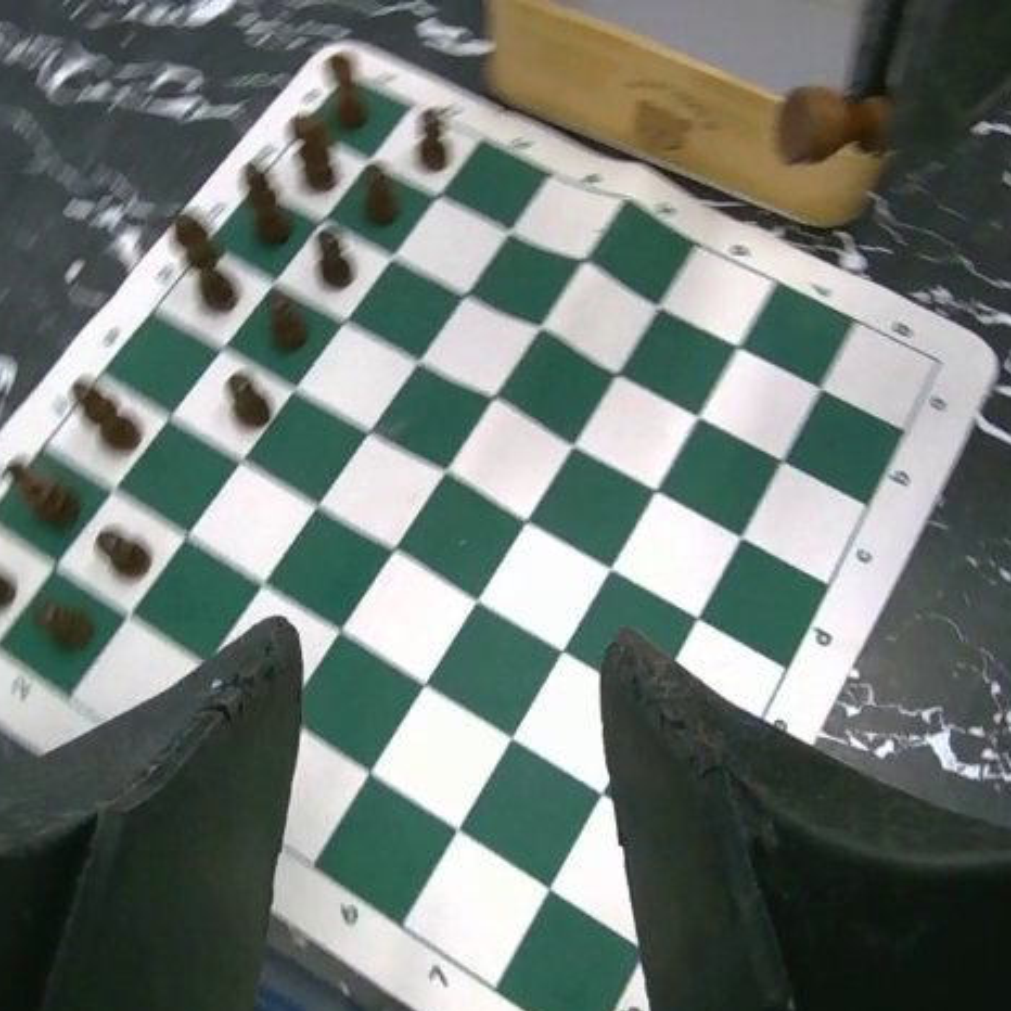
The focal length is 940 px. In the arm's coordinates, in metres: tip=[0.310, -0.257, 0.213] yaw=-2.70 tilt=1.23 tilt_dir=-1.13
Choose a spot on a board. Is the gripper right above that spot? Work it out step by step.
Board: pixel (617, 428)
Where the gripper would land: (457, 769)
Error right in the image ≈ 0.064 m
Error up in the image ≈ 0.132 m
Image right, in the arm's axes = (cos(yaw), sin(yaw)) = (cos(-2.70), sin(-2.70)) = (-0.904, -0.427)
Image up, in the arm's axes = (-sin(yaw), cos(yaw)) = (0.427, -0.904)
Move = error right × image right + error up × image up = 0.064 × (-0.904, -0.427) + 0.132 × (0.427, -0.904) = (-0.001, -0.147) m
New position = tip + move = (0.310, -0.257) + (-0.001, -0.147) = (0.309, -0.404) m
Length of the move = √((-0.001)² + (-0.147)²) = 0.147 m
Lined up (within 0.02 m)? 0.147 ≥ 0.02, so no
